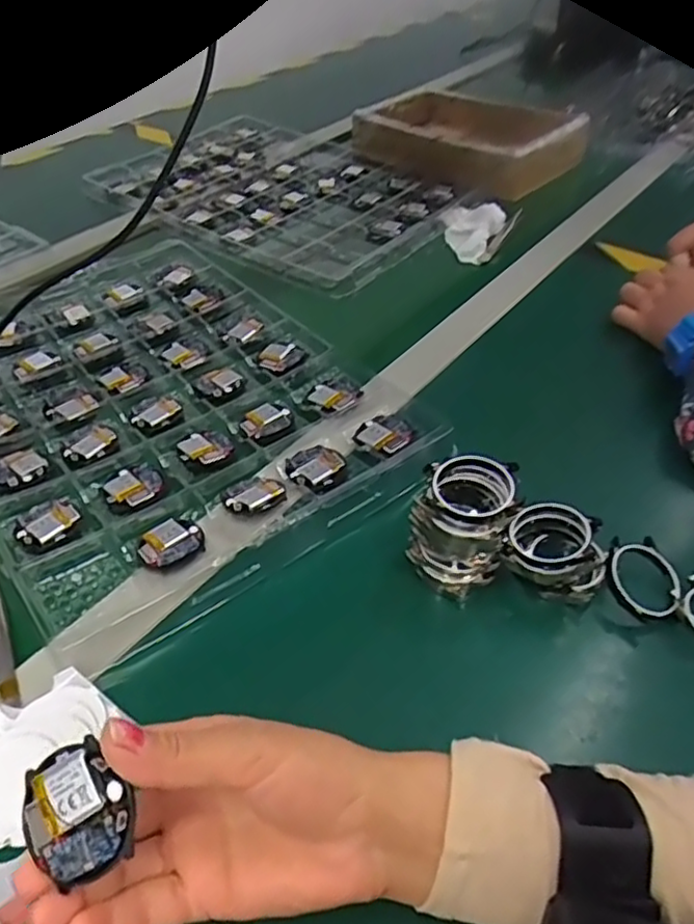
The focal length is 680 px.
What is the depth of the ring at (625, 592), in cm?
40.4
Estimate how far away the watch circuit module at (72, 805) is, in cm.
23.2
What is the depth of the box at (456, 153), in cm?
93.0
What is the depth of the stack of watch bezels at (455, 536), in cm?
40.0
